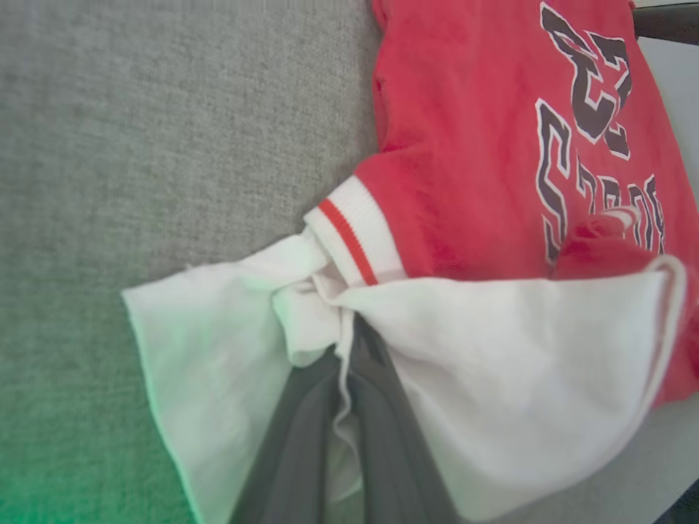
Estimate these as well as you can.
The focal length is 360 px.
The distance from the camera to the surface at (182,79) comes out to 8.0 cm.
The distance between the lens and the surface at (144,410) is 6.7 cm.
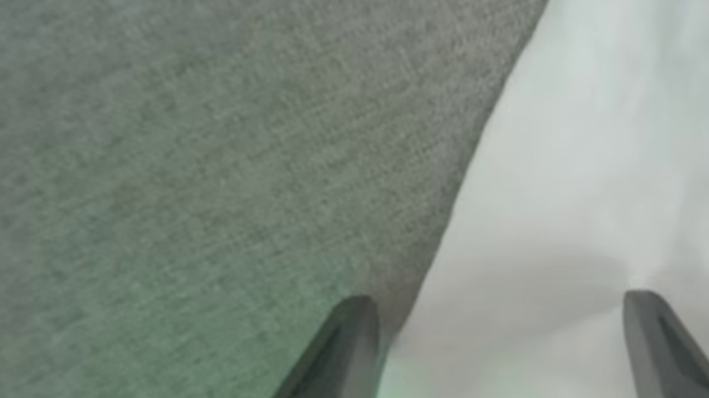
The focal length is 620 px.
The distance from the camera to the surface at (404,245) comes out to 11.4 cm.
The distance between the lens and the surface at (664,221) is 11.0 cm.
